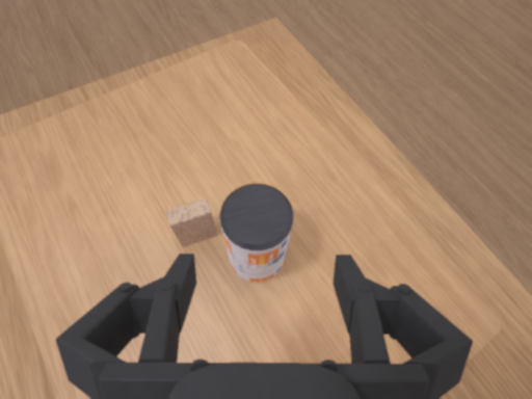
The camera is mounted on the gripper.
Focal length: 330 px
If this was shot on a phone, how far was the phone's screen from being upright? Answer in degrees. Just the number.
63
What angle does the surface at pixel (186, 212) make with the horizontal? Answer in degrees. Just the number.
0
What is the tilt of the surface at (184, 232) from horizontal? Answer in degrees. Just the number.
90
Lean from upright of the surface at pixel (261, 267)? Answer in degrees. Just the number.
0
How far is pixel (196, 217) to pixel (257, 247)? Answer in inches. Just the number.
4
